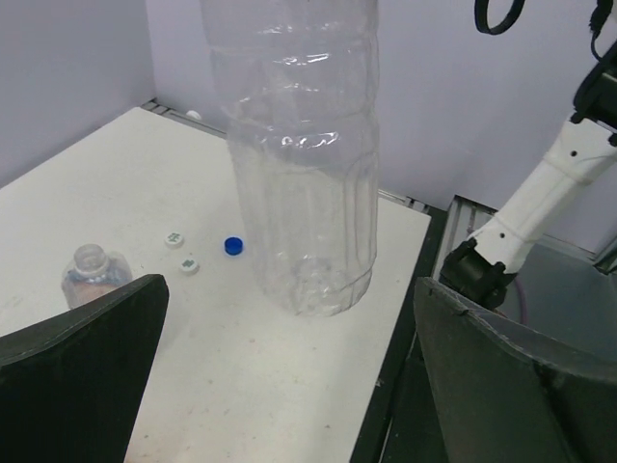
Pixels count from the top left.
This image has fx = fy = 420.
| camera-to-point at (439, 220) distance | 82.4 centimeters. |
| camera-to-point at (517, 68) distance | 67.8 centimeters. |
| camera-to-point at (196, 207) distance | 74.2 centimeters. |
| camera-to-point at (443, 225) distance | 81.4 centimeters. |
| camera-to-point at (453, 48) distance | 69.5 centimeters. |
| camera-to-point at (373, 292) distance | 66.5 centimeters. |
